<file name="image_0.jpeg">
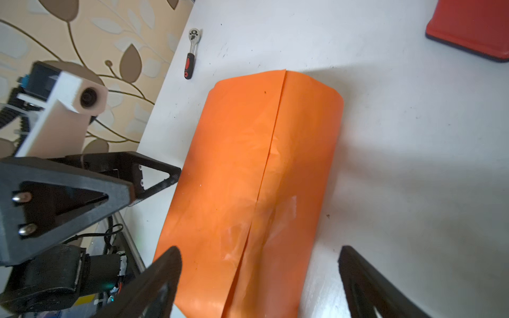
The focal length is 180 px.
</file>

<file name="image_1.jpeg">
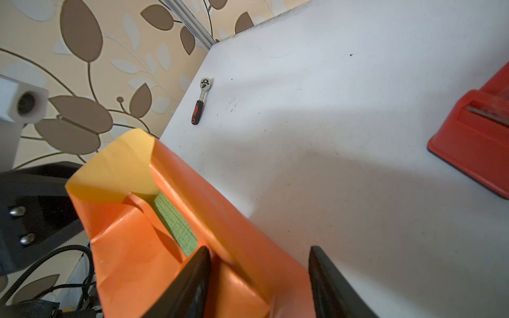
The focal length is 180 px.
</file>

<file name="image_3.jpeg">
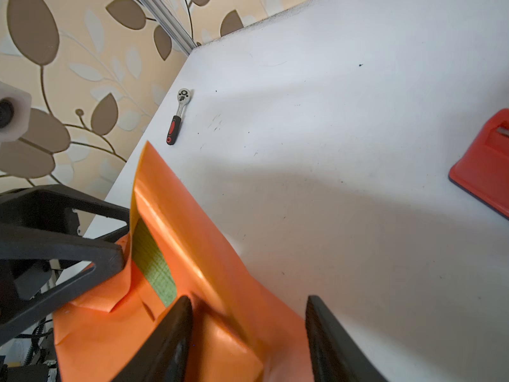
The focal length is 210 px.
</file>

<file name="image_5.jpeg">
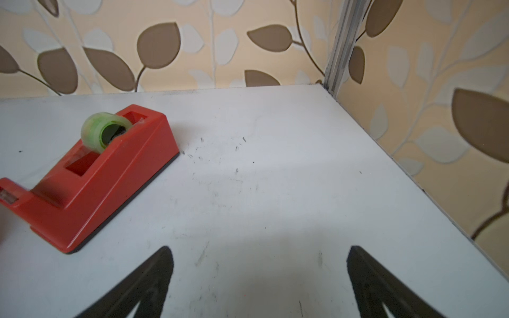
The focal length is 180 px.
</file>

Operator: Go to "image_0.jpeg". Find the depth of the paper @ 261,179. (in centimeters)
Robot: 13.1
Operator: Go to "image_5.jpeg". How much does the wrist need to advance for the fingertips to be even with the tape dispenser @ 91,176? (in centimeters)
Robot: 8.2
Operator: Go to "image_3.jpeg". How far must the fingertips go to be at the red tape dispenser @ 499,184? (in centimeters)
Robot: 16.5
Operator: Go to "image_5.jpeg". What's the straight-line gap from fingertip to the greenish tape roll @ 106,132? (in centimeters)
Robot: 20.0
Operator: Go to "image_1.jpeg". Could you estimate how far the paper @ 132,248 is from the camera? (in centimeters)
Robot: 12.7
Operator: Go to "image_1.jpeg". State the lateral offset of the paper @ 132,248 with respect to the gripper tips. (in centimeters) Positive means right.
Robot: -9.0
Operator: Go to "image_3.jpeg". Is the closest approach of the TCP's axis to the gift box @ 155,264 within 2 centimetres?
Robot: no
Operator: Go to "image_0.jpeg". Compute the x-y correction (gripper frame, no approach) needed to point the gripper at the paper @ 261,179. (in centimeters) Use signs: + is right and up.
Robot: [0.3, 1.3]
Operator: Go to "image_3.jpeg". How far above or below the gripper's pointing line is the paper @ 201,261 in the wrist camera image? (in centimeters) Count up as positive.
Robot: 2.2
